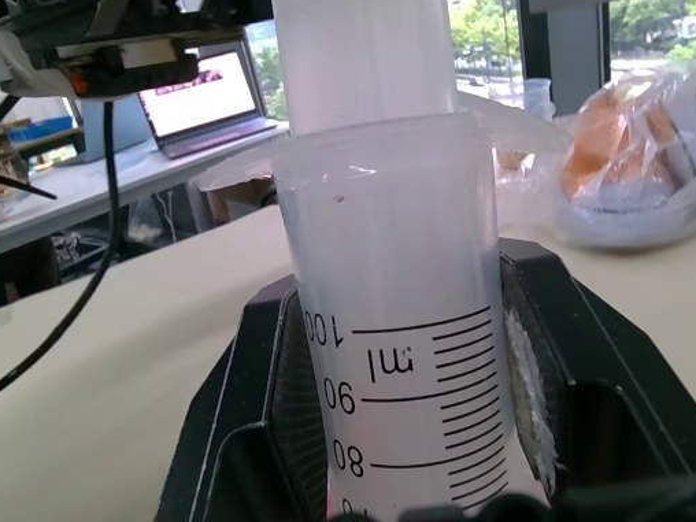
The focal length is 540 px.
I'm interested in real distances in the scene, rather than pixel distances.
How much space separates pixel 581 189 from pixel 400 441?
0.352 m

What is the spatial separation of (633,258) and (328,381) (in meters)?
0.339

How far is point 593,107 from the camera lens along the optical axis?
1.388 feet

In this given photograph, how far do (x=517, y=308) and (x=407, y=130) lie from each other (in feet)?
0.100

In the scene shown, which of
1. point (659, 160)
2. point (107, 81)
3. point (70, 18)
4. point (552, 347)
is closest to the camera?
point (552, 347)

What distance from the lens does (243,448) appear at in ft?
0.205

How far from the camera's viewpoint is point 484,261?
79 mm

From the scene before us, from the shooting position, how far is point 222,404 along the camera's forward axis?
6.6 cm

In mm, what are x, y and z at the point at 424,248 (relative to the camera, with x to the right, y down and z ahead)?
(10, -2, 75)

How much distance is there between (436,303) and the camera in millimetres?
76

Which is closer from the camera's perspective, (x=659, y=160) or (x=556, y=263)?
(x=556, y=263)

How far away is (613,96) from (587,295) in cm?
40.0

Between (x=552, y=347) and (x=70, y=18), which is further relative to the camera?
(x=70, y=18)

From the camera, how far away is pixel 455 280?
7.7 cm

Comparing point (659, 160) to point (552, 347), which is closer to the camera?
point (552, 347)

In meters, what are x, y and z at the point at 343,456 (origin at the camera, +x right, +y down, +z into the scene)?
(-0.001, 0.031, 0.084)

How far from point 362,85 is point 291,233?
0.024 metres

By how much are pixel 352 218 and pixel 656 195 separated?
33.9 cm

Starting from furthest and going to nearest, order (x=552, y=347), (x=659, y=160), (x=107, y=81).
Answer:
(x=659, y=160) → (x=107, y=81) → (x=552, y=347)

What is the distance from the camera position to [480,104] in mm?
83

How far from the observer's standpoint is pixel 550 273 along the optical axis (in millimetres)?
79

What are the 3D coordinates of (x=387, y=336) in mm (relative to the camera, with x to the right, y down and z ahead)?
(5, 11, 76)

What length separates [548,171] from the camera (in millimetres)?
404
